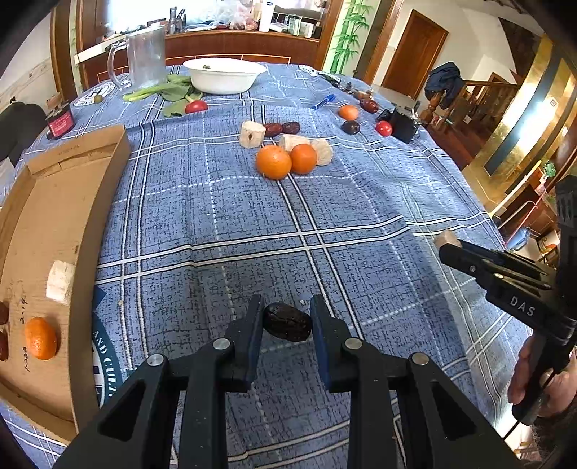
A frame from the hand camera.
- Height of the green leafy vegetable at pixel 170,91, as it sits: 2 centimeters
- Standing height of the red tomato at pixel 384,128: 2 centimeters
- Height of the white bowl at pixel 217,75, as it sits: 6 centimeters
